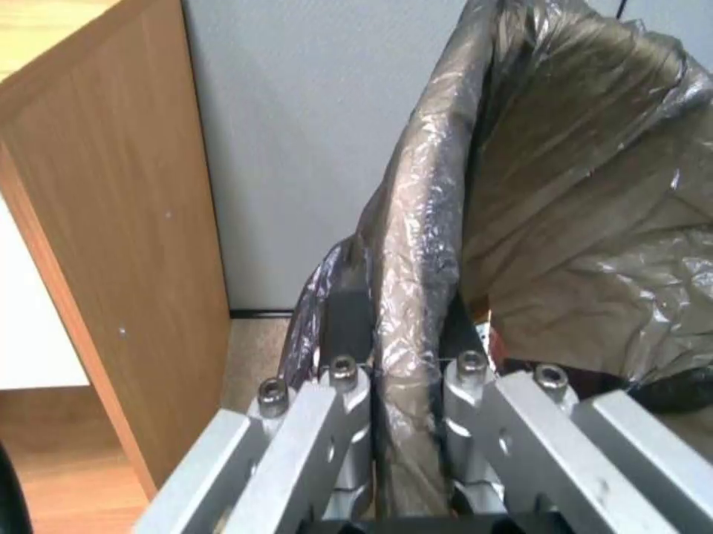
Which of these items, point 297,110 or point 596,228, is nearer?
point 596,228

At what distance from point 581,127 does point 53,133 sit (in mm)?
319

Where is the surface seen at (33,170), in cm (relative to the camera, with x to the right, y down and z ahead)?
(-19.8, -4.6, 22.1)

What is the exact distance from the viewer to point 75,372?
27.4 cm

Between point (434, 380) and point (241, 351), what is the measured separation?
601 millimetres

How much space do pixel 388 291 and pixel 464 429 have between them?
3.6cm

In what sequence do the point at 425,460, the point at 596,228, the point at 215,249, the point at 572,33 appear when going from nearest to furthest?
the point at 425,460, the point at 572,33, the point at 596,228, the point at 215,249

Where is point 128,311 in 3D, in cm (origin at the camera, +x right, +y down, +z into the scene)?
(-20.4, 2.9, 32.4)

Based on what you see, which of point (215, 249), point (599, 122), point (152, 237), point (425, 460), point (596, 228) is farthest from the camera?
point (215, 249)

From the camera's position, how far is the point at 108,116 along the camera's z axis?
0.974 feet

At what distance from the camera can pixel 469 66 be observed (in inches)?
5.21

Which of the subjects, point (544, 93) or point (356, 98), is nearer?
point (544, 93)

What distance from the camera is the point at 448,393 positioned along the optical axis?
0.097 metres

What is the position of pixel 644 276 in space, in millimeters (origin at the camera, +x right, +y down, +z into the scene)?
(167, 3, 208)

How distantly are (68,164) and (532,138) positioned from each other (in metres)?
0.298

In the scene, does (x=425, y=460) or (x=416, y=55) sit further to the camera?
(x=416, y=55)

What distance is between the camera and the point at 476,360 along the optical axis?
0.325 feet

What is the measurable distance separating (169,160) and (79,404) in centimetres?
30.1

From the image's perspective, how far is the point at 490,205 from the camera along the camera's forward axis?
0.677 feet

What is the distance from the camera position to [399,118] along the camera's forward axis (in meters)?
0.535

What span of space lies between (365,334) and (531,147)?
0.424 feet

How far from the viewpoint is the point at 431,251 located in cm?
11.2

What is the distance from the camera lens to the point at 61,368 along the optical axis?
268 millimetres
